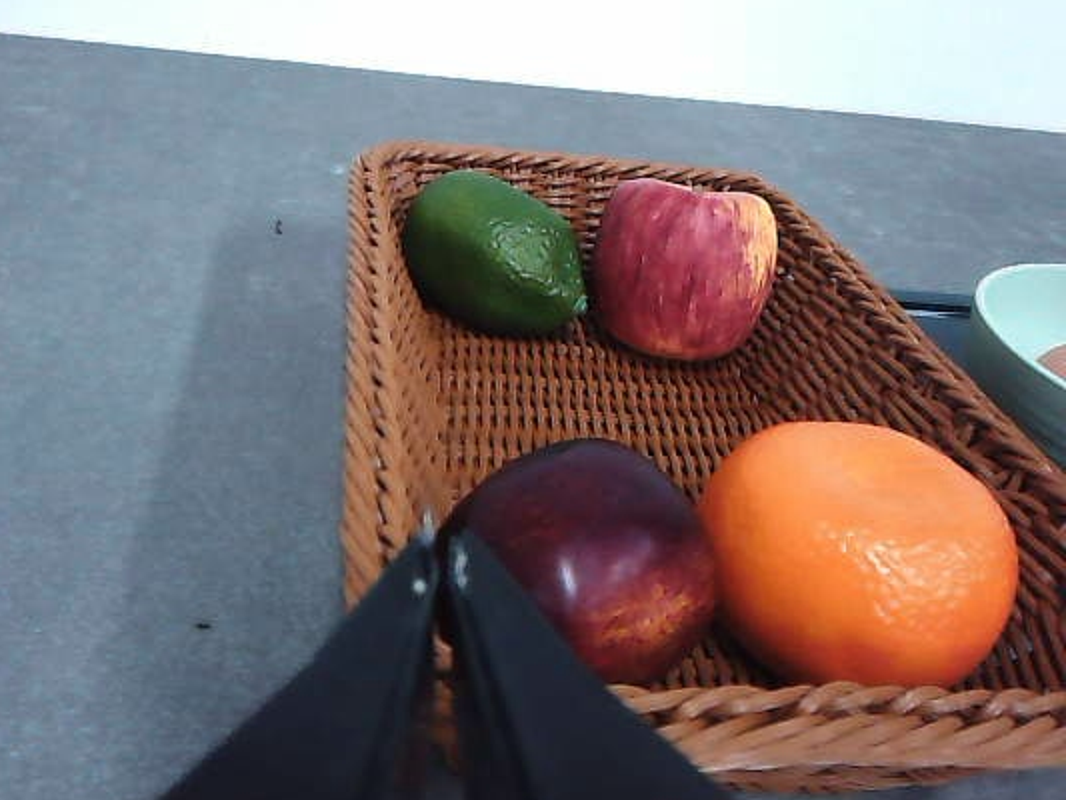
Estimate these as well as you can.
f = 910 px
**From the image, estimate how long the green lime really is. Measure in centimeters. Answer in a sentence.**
From one end to the other, the green lime is roughly 8.2 centimeters.

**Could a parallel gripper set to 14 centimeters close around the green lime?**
Yep

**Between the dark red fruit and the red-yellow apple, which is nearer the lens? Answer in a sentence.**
Between the red-yellow apple and the dark red fruit, the one closer to the camera is the dark red fruit.

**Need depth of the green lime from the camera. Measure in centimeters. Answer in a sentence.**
In this image, the depth of the green lime is roughly 34.8 centimeters.

